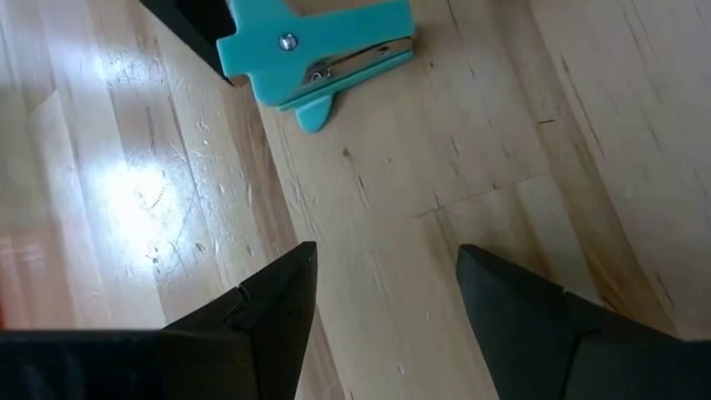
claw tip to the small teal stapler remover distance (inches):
2.6
